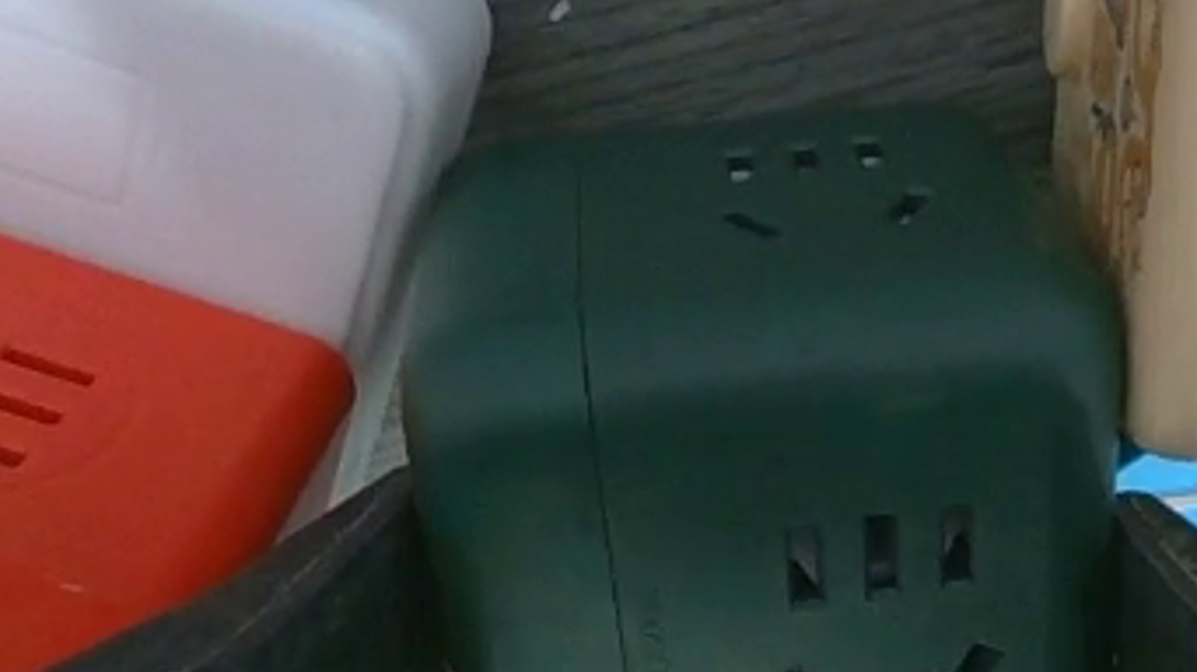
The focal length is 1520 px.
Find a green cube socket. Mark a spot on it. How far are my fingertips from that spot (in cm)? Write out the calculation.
Where the fingertips would meet: pixel (771, 512), depth: about 14.9 cm
Green cube socket: pixel (782, 390), depth: about 12.0 cm
Forward = object depth - fingertip depth = 12.0 - 14.9 = -2.9 cm
Right of the fingertips: about 0.1 cm
Down from the fingertips: about -1.3 cm
Straight-line distance = sqrt(forward^2 + right^2 + down^2) = sqrt((-2.9)^2 + 0.1^2 + (-1.3)^2) = 3.2 cm
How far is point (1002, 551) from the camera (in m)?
0.13
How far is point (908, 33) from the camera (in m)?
0.17
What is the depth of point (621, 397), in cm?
12.0
